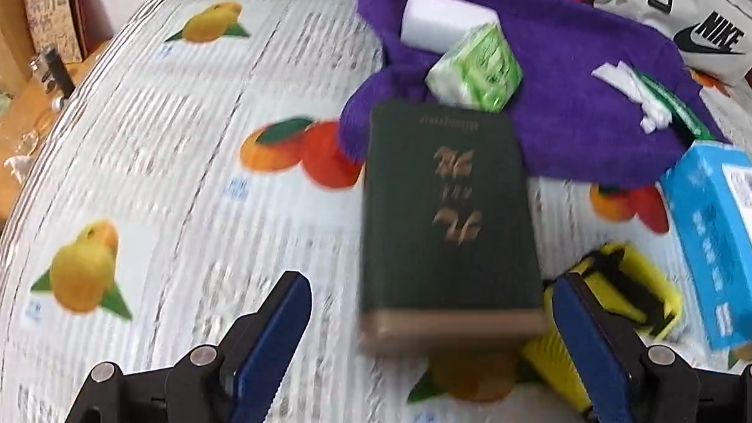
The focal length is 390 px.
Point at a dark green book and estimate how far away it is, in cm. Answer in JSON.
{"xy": [450, 265], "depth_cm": 15.2}
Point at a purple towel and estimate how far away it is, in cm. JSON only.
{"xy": [558, 122], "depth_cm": 29.5}
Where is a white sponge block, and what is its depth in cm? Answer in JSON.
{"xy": [436, 20], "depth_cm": 28.8}
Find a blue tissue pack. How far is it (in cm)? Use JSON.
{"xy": [735, 245], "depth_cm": 20.4}
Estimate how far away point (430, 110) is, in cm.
19.6
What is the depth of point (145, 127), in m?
0.222
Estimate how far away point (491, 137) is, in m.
0.194
